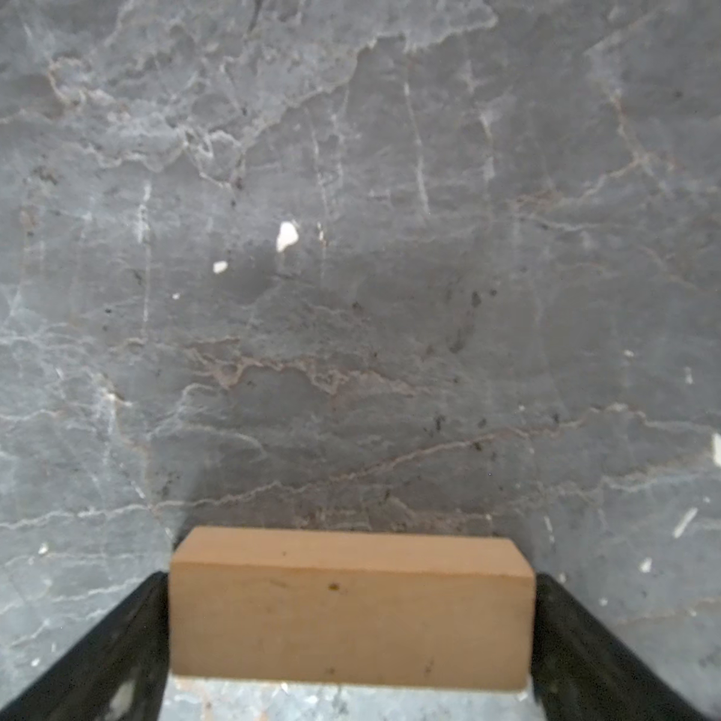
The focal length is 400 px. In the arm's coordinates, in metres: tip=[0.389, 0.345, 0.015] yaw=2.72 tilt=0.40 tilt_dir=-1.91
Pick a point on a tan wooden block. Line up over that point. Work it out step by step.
Tan wooden block: at (348, 611)
Going straight down, the gripper lands at: (347, 592)
Error right in the image ~ 0.002 m
Error up in the image ~ 0.004 m
Image right, in the arm's axes = (cos(yaw), sin(yaw)) = (cos(2.72), sin(2.72)) = (-0.912, 0.409)
Image up, in the arm's axes = (-sin(yaw), cos(yaw)) = (-0.409, -0.912)
Move = error right * image right + error up * image up = 0.002 * (-0.912, 0.409) + 0.004 * (-0.409, -0.912) = (-0.003, -0.003) m
New position = tip + move = (0.389, 0.345) + (-0.003, -0.003) = (0.386, 0.342) m
Length of the move = sqrt((-0.003)**2 + (-0.003)**2) = 0.004 m
Lined up before the move (within 0.02 m)? 0.004 < 0.02, so yes
